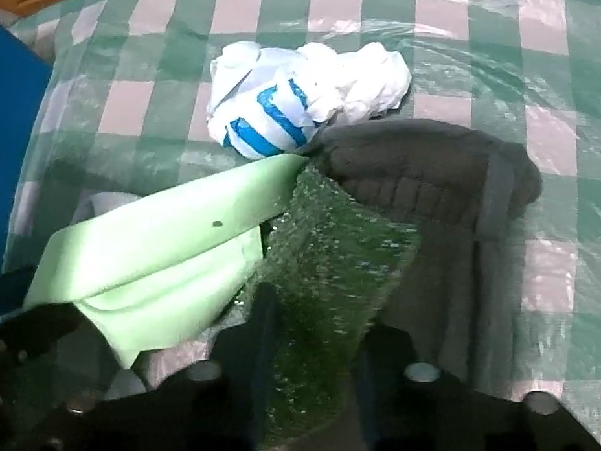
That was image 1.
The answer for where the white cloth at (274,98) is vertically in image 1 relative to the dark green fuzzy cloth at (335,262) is up.
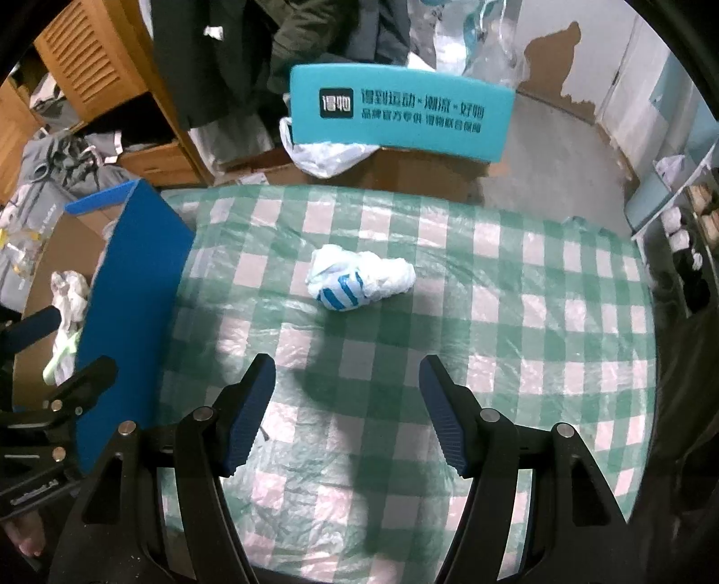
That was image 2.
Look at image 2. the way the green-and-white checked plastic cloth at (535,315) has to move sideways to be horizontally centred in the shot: left.
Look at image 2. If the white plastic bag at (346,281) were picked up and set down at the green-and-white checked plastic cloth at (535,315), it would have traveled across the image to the right.
